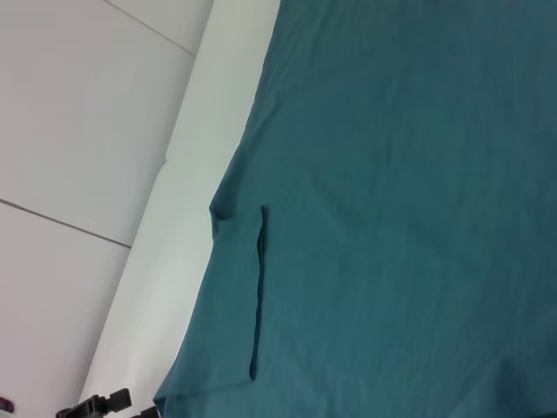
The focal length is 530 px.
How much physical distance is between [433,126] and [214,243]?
0.31 metres

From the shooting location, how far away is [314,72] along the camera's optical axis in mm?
605

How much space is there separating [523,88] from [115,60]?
73.4 cm

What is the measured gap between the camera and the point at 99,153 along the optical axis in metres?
0.89

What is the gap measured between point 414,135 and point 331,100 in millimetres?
146

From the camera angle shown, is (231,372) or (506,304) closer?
(506,304)

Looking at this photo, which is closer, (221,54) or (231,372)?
(231,372)

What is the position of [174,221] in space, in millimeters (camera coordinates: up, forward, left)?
(-15, 778, 161)

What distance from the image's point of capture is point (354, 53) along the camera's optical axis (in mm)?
550

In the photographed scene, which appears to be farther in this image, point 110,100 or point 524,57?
point 110,100

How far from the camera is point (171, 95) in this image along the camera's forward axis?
965 millimetres

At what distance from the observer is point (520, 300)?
0.30 m

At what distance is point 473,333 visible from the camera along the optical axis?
321 mm

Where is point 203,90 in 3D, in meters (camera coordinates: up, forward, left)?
(0.207, 0.899, 0.137)

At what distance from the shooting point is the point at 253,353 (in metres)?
0.49

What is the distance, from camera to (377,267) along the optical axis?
40.6cm

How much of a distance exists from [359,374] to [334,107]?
0.28 m

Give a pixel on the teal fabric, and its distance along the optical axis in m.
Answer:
[400,192], 0.417 m
